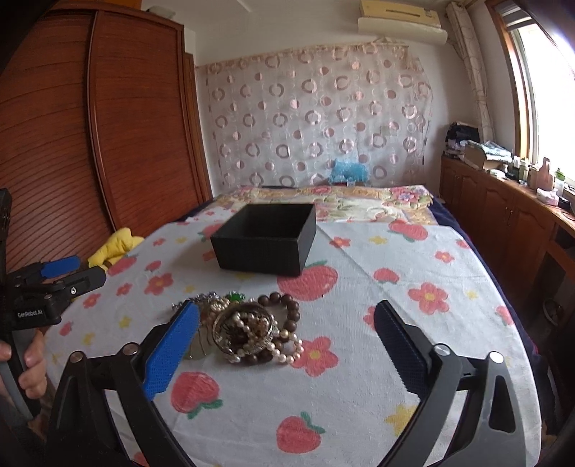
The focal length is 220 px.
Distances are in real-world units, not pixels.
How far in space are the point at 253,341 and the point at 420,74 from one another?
240.7 cm

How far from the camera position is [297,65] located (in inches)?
63.23

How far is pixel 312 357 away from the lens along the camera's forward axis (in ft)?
0.605

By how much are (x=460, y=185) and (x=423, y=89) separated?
3.203 feet

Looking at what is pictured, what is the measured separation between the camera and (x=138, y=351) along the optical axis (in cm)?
6.1

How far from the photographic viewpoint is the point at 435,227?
36.0 cm

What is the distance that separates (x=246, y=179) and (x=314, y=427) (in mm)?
2368

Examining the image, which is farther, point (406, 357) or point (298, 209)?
point (298, 209)

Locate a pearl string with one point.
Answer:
[287, 350]

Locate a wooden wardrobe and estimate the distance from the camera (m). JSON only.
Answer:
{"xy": [107, 144], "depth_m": 0.665}

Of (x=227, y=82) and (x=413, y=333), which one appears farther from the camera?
(x=227, y=82)

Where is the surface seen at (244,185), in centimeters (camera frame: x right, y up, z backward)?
(-45.4, 61.5, -234.3)

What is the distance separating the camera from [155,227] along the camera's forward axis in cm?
103.9

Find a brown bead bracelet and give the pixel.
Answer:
(291, 308)

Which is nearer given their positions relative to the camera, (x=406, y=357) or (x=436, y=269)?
(x=406, y=357)

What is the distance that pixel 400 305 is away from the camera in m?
0.221

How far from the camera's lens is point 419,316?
201 mm

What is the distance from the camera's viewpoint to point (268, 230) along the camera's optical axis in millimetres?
404

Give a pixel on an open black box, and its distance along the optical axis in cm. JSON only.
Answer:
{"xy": [266, 239], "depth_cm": 27.3}

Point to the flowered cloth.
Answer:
[413,323]

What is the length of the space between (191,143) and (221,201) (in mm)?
458

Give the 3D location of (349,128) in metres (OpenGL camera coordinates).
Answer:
(0.593, 1.077, -1.842)
